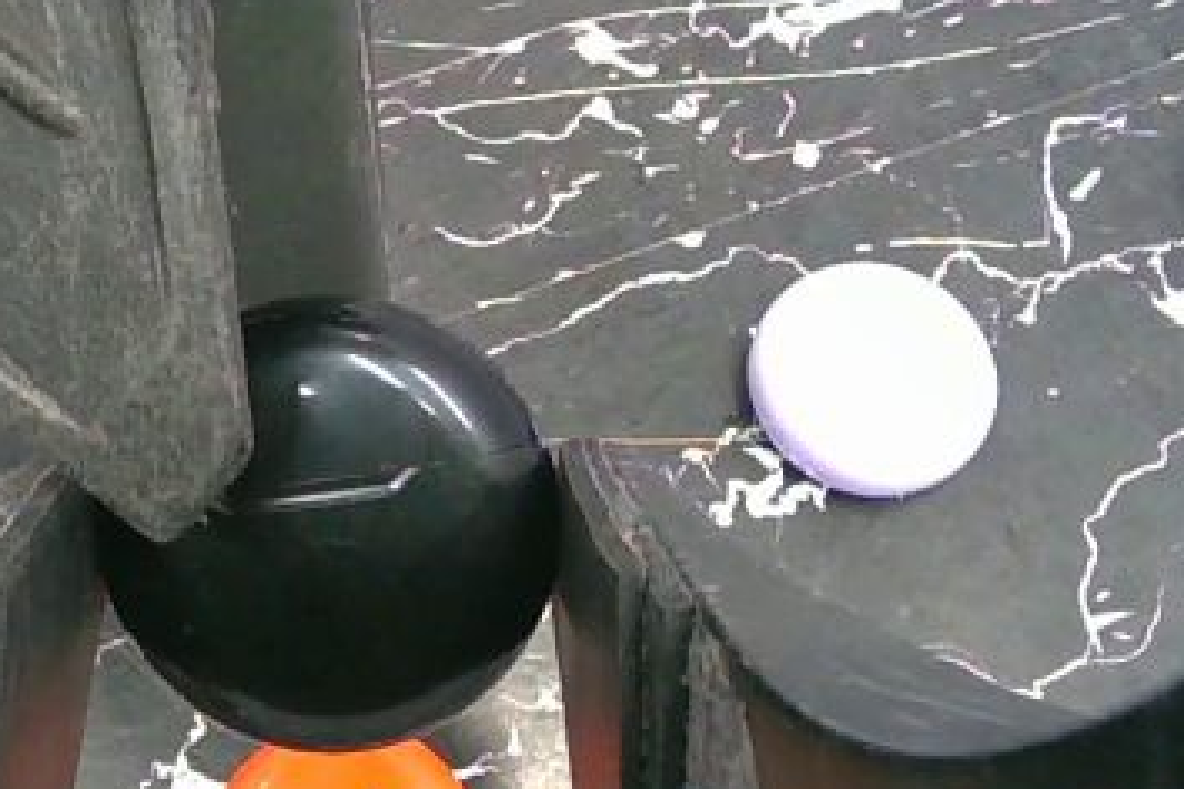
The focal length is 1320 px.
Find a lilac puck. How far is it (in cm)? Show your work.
Location: (871, 369)
Endpoints: (759, 324), (984, 436)
Size in the image = sqrt((984 - 759)**2 + (436 - 324)**2) = 251 px
Actual size ~ 4.9 cm
Distance = focal length * actual size / size in the image = 1320 * 4.9 / 251 = 25.8 cm
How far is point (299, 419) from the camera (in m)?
0.132
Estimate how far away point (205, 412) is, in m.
0.114
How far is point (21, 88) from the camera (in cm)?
10.9
